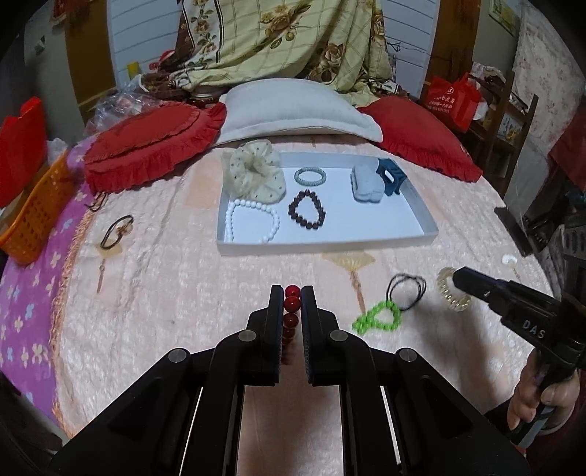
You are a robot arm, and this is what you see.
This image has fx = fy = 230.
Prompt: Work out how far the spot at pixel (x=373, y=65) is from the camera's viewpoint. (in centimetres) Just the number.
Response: 77.3

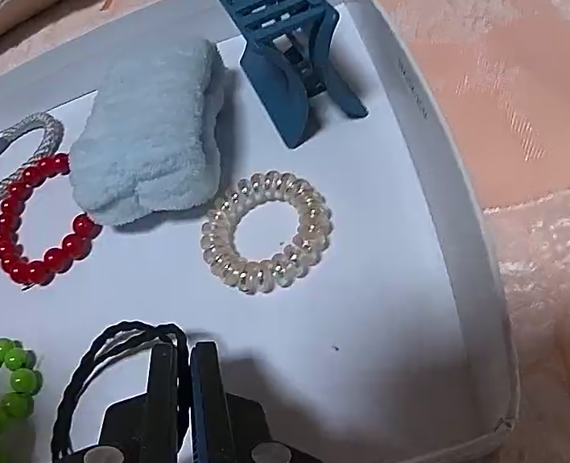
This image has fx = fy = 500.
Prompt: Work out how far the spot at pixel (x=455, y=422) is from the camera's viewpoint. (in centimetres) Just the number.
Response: 11.7

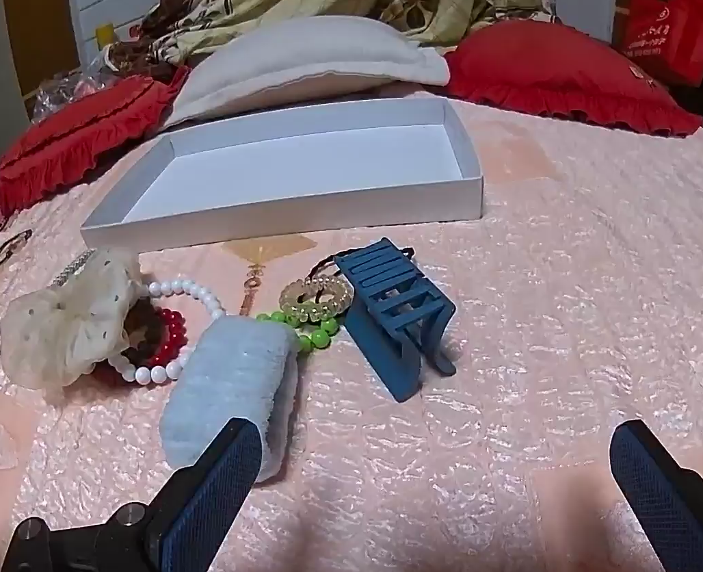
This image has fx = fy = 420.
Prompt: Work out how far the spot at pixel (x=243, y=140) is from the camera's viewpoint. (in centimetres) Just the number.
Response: 46.4

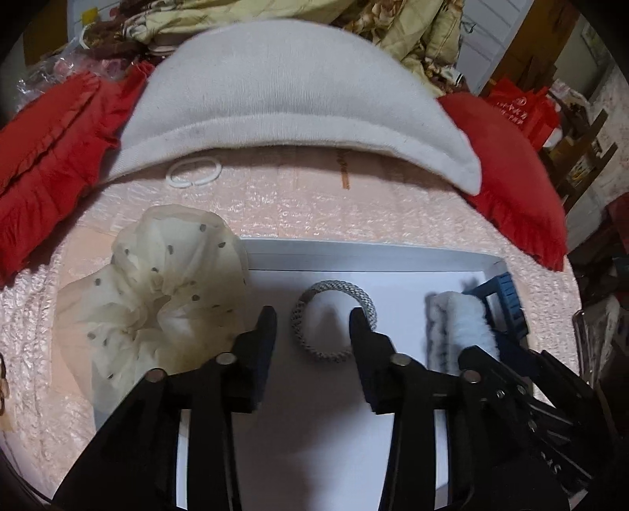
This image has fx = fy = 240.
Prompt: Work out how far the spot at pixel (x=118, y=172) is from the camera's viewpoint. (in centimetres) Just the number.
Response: 14.5

